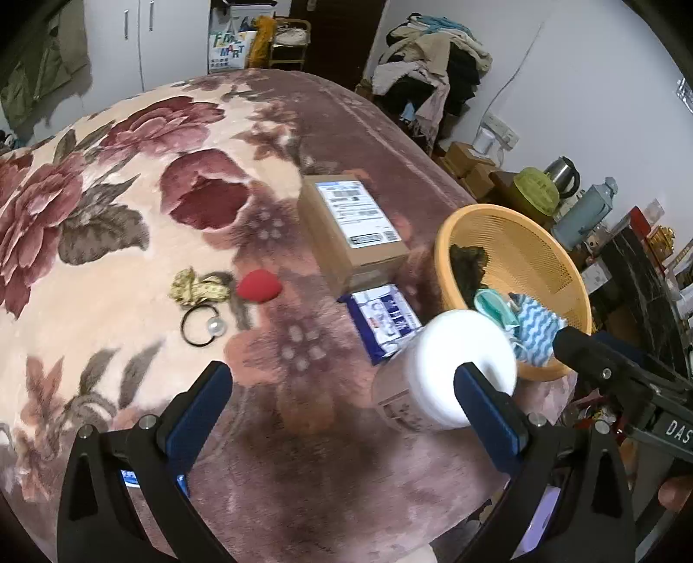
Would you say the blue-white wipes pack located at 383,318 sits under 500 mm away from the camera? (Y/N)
Y.
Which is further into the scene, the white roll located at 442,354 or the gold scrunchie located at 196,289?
The gold scrunchie.
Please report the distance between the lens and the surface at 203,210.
368 mm.
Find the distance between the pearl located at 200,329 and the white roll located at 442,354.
271 mm.
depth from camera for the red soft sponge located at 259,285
303 mm.
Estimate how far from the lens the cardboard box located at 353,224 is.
331 mm.
